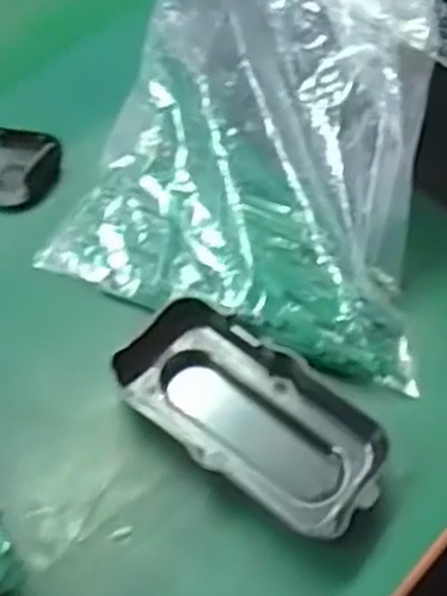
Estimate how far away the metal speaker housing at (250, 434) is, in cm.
34.5
